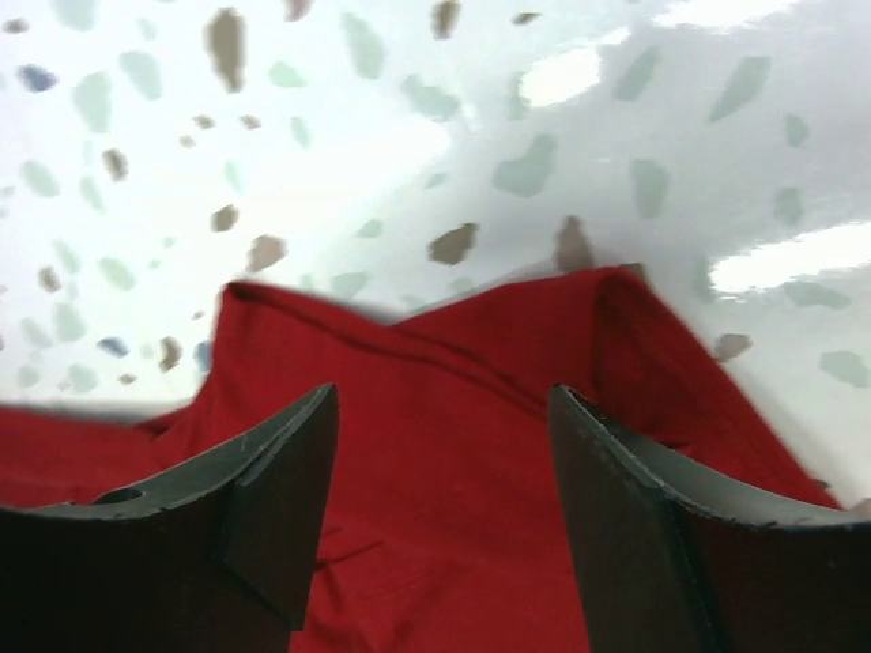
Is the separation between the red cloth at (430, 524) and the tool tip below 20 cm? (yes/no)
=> yes
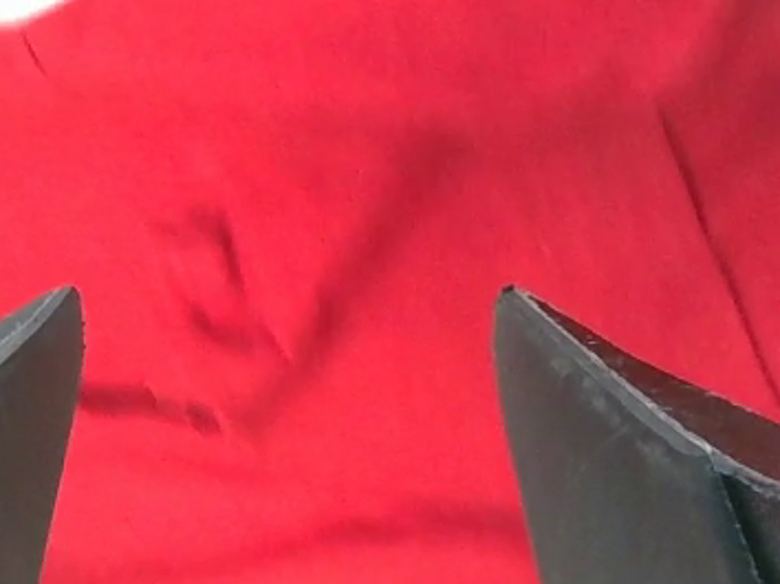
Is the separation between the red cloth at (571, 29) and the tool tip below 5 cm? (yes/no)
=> no
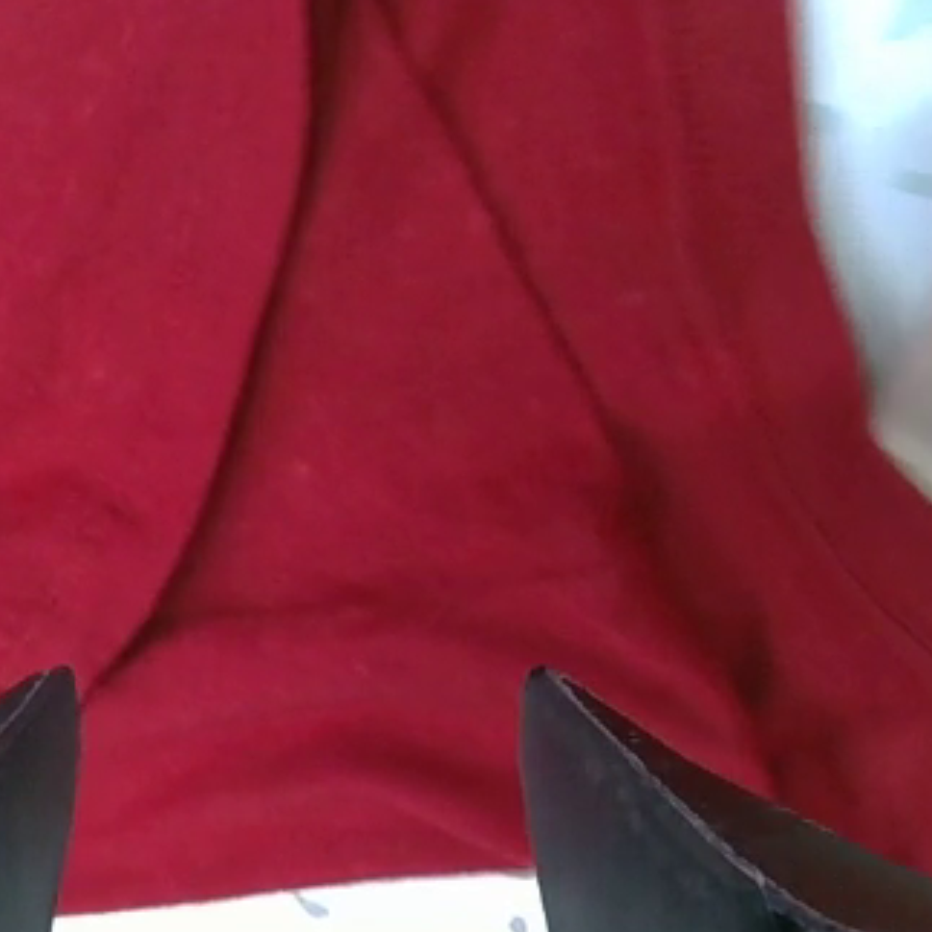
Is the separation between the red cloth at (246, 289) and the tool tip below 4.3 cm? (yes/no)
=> no
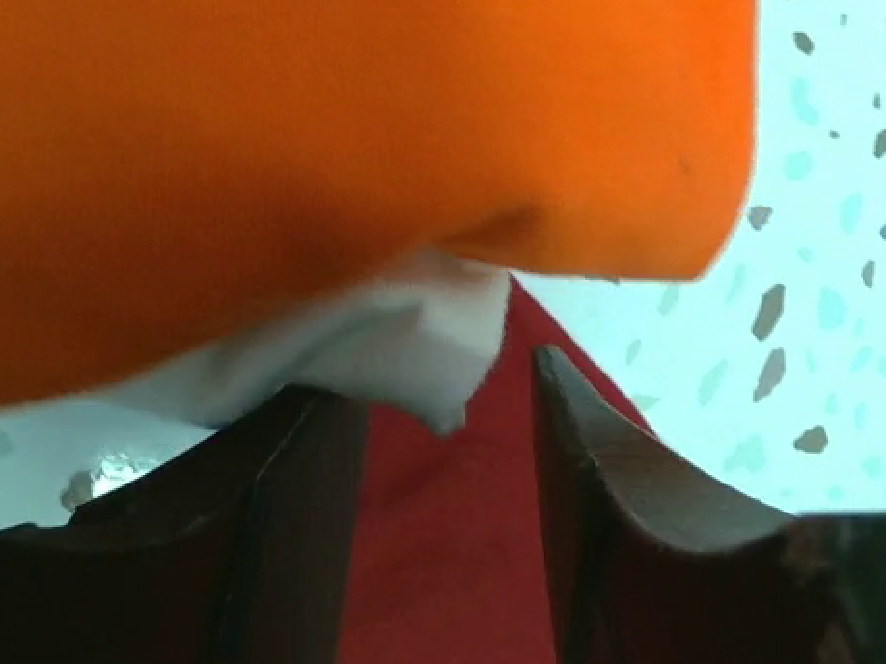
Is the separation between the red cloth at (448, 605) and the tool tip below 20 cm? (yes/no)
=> yes
